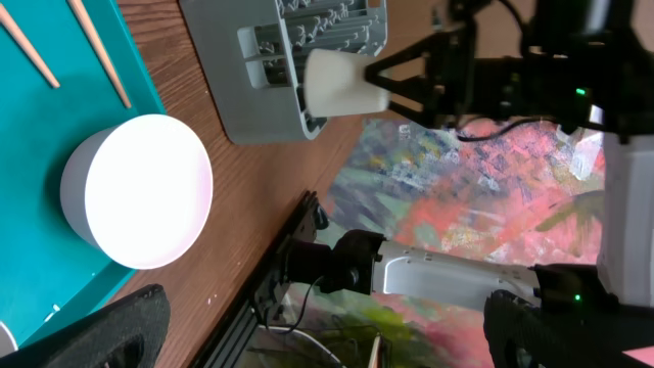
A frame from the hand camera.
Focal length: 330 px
Between the surface at [281, 119] and the surface at [334, 194], the one closer to the camera is the surface at [281, 119].
Relative to the camera, the surface at [398, 24] sits at a depth of 770 millimeters.
From where the picture was taken, the surface at [283, 94] is about 350 millimeters away.
The surface at [620, 153] and the surface at [334, 194] sit about 901 millimeters from each other.
In camera coordinates, the surface at [209, 38] has a depth of 335 millimeters.
